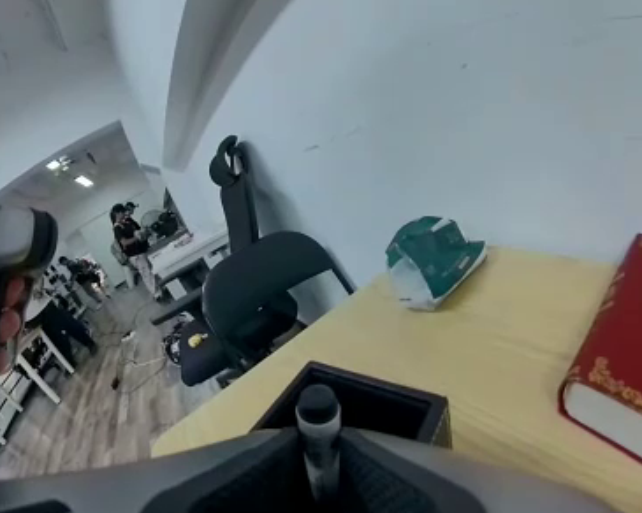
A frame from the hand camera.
From the camera, how far is the green packet near 437,257? Reply in plain English.

The camera sees the green packet near 437,257 at a depth of 343 mm.

From the camera, how far is the black square pen holder near 394,406? Reply in plain English.

The camera sees the black square pen holder near 394,406 at a depth of 122 mm.

From the camera, how far is the marker near 317,433? Reply in plain English.

The camera sees the marker near 317,433 at a depth of 95 mm.

